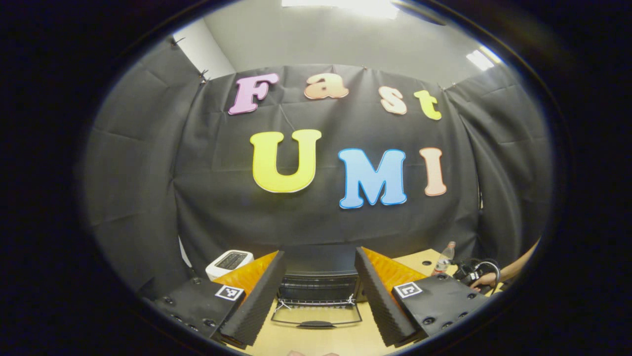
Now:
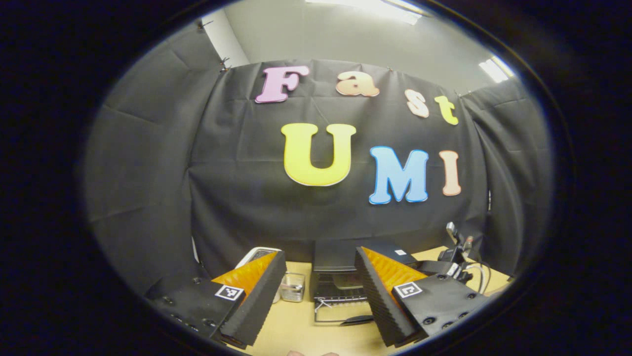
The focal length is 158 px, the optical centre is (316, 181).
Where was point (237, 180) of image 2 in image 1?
[214, 189]
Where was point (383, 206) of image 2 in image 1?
[356, 211]
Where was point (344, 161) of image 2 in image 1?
[309, 167]
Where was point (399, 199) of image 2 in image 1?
[373, 202]
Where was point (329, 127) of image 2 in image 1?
[294, 134]
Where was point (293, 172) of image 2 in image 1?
[261, 180]
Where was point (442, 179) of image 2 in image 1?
[424, 179]
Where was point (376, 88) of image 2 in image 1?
[346, 89]
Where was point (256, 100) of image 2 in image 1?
[229, 111]
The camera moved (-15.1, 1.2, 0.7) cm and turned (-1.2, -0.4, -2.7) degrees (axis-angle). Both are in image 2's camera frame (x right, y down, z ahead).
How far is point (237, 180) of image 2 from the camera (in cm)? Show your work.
Same point in image 1: (214, 189)
Lens distortion: too large to triangulate
Estimated depth: about 71.0 cm
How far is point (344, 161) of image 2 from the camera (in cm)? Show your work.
Same point in image 1: (309, 167)
Lens distortion: small
Without the rotation = (309, 167) rotated by (1.2, 0.4, 2.7) degrees = (311, 163)
Parallax in x = 311 - 344 = -33 px
Pixels from centre = 311 - 316 = -5 px
Depth = (focal length * move right - pixels from centre * move ahead) / parallax = (158 * (-15.1) - (-5) * 0.7) / (-33) = (-2385.8 - (-3.5)) / (-33) = -2382.3 / (-33) = 72.2 cm
